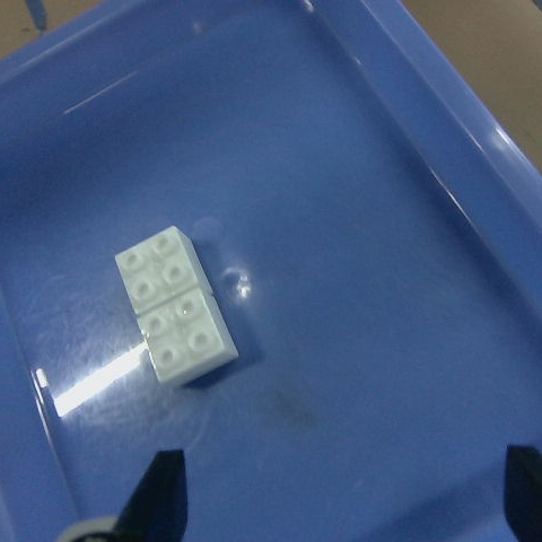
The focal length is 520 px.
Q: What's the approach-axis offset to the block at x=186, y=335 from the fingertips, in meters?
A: 0.067 m
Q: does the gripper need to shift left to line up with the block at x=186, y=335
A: yep
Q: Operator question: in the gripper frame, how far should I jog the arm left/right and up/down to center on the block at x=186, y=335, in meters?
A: left by 0.062 m, up by 0.025 m
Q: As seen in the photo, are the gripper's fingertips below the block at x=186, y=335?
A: yep
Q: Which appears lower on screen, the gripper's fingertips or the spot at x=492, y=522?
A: the spot at x=492, y=522
